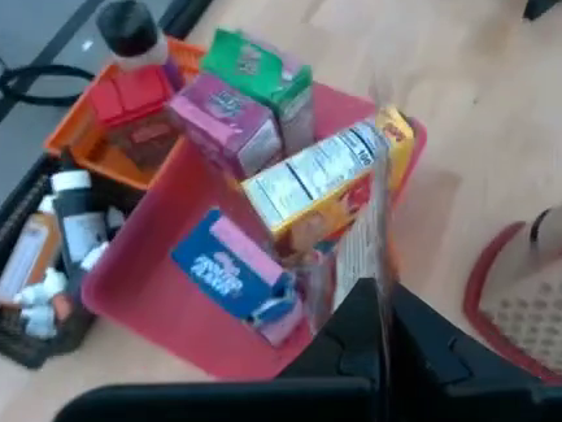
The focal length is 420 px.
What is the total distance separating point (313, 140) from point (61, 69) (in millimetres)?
1262

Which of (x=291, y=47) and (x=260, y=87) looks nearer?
(x=260, y=87)

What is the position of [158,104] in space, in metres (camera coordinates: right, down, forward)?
(-0.101, -0.089, 0.370)

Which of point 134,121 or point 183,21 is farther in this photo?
point 183,21

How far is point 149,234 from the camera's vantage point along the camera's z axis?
36.9cm

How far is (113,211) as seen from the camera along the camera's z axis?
411mm

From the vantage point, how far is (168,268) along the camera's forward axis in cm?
39.5

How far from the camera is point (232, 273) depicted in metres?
0.261

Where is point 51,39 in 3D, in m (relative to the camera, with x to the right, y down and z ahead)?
(-0.858, -0.647, 1.717)

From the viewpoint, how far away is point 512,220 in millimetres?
368

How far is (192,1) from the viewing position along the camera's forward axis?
20.07 inches

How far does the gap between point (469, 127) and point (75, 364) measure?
42.6cm

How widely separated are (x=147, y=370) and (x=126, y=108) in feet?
0.717

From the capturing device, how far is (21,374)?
379 mm

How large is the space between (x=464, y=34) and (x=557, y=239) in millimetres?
318

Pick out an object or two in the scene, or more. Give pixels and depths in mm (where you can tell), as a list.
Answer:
- blue carton (230, 264): 263 mm
- tray (165, 322): 376 mm
- pink carton (227, 120): 303 mm
- green carton (258, 68): 318 mm
- packet (365, 247)
- yellow carton (332, 173): 275 mm

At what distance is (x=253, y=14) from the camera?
0.511m

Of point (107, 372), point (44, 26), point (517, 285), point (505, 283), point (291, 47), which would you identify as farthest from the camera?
point (44, 26)
